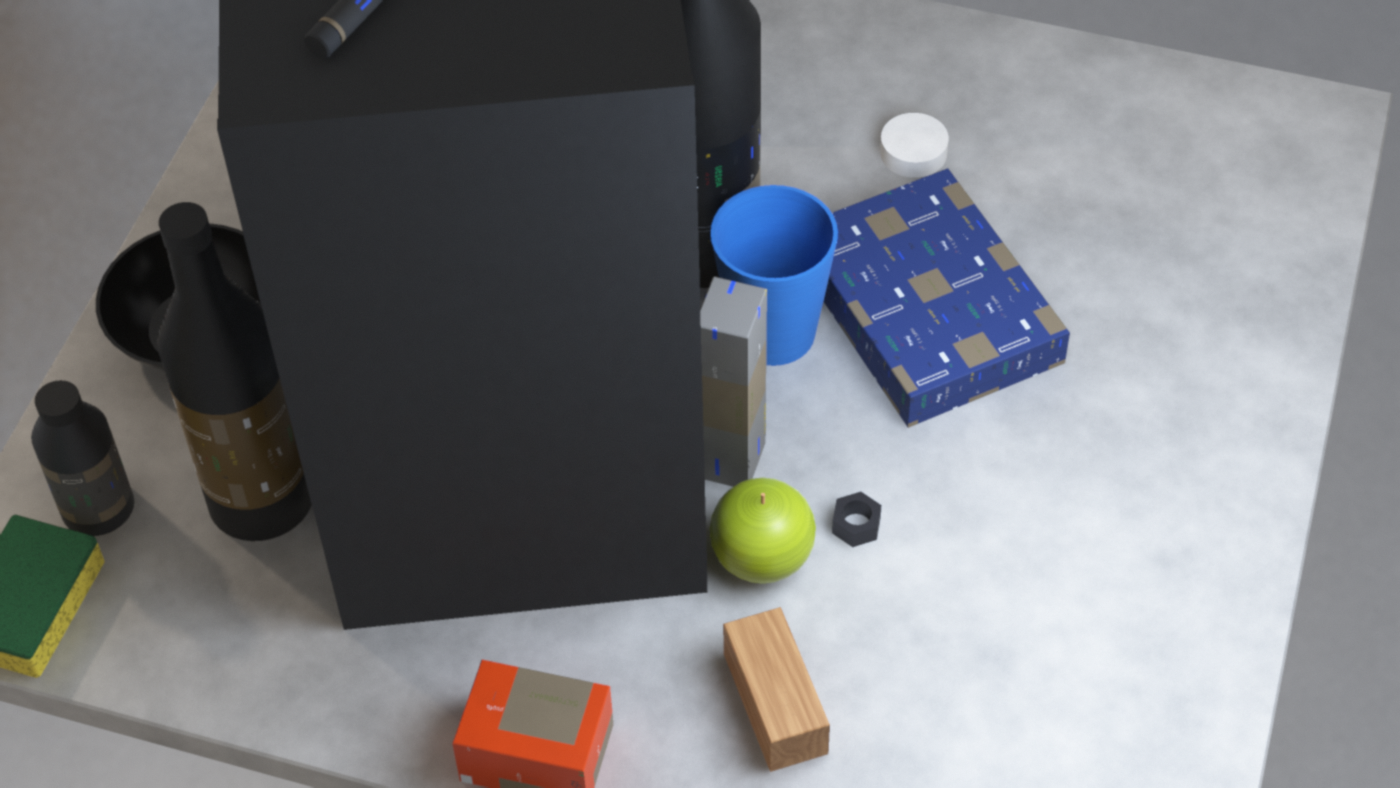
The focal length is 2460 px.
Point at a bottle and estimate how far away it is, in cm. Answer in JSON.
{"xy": [227, 389], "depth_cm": 159.3}
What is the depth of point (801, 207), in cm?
177.7
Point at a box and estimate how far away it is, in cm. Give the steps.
Pixel: (937, 300)
Edges: (855, 349), (1007, 248)
Apparent span = √((1007 − 855)² + (349 − 248)²) = 182 px
True span ≈ 14.0 cm
Distance = focal length × true span ÷ apparent span = 2460 × 14.0 ÷ 182 = 189.2 cm
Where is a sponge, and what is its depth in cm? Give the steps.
Pixel: (41, 589)
Edges: (17, 672), (58, 526)
Apparent span = √((58 − 17)² + (672 − 526)²) = 152 px
True span ≈ 10.7 cm
Distance = focal length × true span ÷ apparent span = 2460 × 10.7 ÷ 152 = 173.2 cm
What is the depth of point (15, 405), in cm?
280.9
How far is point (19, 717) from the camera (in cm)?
256.3
